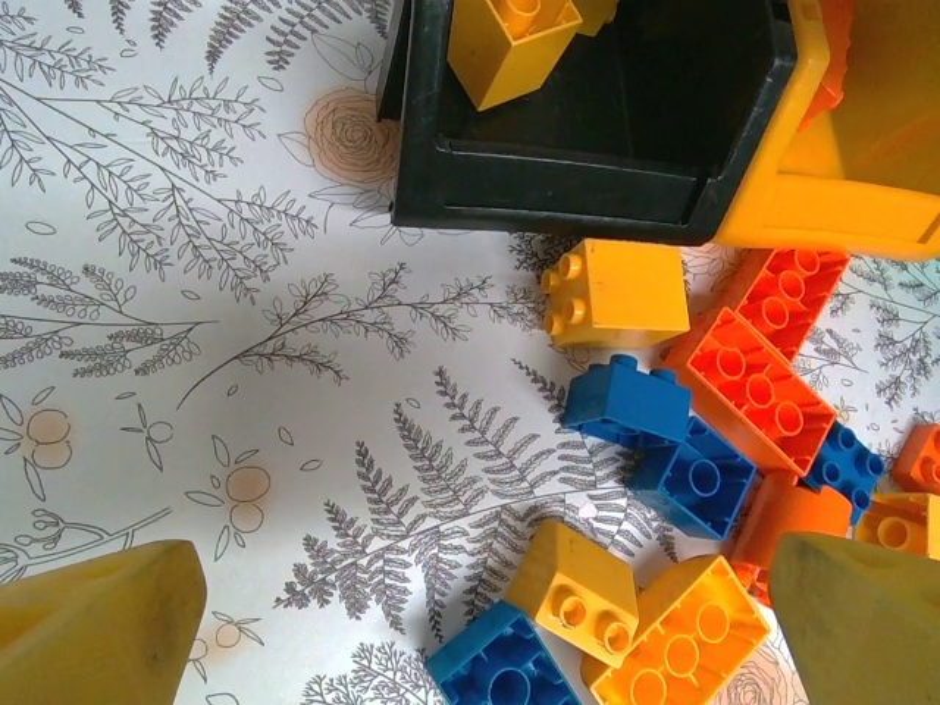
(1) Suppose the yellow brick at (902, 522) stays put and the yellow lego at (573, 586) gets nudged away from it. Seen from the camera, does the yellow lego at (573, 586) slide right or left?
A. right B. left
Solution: B
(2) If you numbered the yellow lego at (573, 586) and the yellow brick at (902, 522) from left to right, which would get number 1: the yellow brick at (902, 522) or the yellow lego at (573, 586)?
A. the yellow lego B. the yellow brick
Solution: A
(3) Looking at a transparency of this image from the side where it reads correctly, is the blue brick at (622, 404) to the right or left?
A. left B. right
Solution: B
